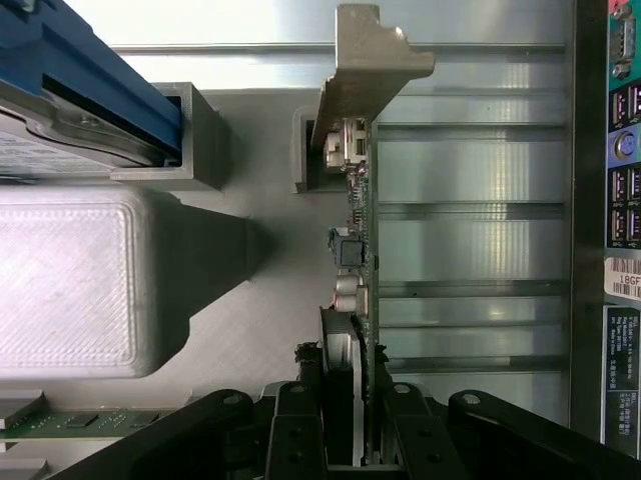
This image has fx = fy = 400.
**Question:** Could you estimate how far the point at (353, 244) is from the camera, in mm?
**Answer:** around 138 mm

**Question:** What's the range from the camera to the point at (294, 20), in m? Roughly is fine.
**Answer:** around 0.20 m

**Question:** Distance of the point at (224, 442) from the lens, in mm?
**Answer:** around 94 mm

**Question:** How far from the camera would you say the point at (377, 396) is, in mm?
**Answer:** around 117 mm

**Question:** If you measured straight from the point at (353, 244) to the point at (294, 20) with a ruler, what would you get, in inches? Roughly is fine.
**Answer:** around 5 in

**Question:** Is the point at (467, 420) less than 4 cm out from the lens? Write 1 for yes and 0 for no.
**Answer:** 0

